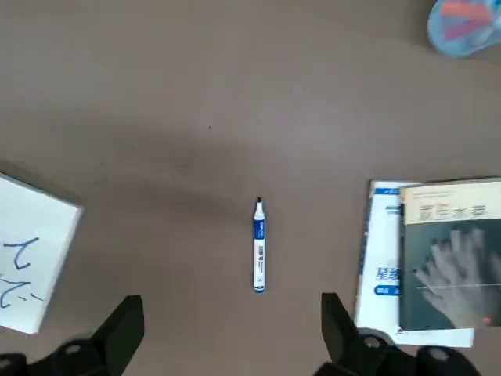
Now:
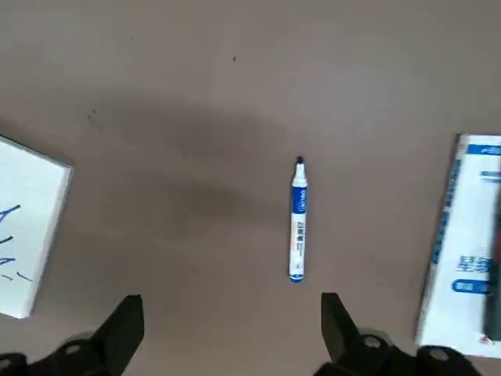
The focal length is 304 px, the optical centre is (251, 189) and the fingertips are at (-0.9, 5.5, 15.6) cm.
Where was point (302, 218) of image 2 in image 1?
[262, 243]
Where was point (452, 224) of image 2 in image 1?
[370, 244]
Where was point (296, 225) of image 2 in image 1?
[257, 248]
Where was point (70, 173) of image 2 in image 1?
[80, 211]
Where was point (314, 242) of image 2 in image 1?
[271, 260]
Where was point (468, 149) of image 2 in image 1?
[375, 191]
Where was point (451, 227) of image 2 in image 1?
[369, 247]
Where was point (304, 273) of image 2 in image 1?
[265, 285]
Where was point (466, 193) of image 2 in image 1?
[377, 222]
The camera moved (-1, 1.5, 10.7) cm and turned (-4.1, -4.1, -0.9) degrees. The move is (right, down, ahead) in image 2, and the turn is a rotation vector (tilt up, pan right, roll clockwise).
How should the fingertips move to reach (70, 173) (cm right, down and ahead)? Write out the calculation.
Same point in image 1: (80, 211)
Lens distortion: small
Corrected for the turn = (80, 211) rotated by (4.1, 4.1, 0.9) degrees = (108, 186)
Parallax in x = 108 - 70 = 38 px
Pixels from centre = 108 - 251 = -143 px
Depth = (focal length * move right - pixels from centre * move ahead) / parallax = (304 * (-1) - (-143) * 10.7) / 38 = (-304 - (-1530.1)) / 38 = 1226.1 / 38 = 32.3 cm
Right of the camera: about -19.4 cm
Down from the camera: about -1.7 cm
Offset = (right, down, depth) - fingertips = (-19.4, -1.7, 32.3) - (-0.9, 5.5, 15.6) = (-18.5, -7.2, 16.7) cm
Between the fingers? no
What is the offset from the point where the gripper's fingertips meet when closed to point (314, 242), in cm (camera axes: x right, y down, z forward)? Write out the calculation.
Same point in image 1: (271, 260)
Lens distortion: small, but the shift is too small to rely on once the turn is undone
Estimated depth: about 33.0 cm
Right of the camera = (x - centre x) * depth / focal length = (314 - 251) * 33.0 / 304 = 6.8 cm
Down from the camera = (y - centre y) * depth / focal length = (242 - 189) * 33.0 / 304 = 5.8 cm
Offset = (right, down, depth) - fingertips = (6.8, 5.8, 33.0) - (-0.9, 5.5, 15.6) = (7.7, 0.3, 17.4) cm
Between the fingers? no
